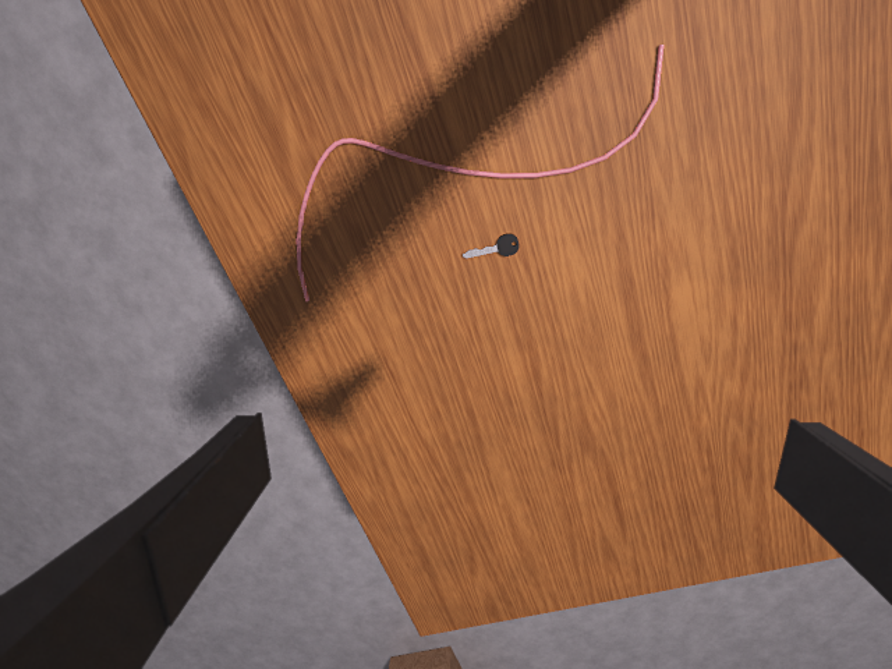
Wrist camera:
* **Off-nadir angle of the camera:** 23 deg
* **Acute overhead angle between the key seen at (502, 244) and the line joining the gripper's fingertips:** 12 deg
